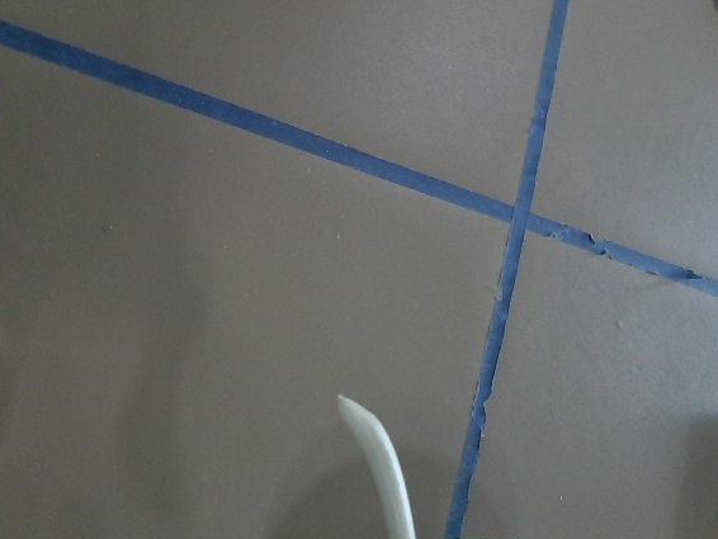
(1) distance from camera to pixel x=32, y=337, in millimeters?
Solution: Somewhere near 243 millimeters.
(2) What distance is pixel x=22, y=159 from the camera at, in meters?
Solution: About 0.246 meters.
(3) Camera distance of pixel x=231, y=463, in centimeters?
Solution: 26.6 centimeters from the camera.
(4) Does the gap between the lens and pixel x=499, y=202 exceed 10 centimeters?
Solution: yes
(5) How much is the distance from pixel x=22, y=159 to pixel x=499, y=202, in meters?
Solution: Close to 0.228 meters.
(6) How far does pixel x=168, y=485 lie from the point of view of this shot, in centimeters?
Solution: Depth: 25.6 centimeters.
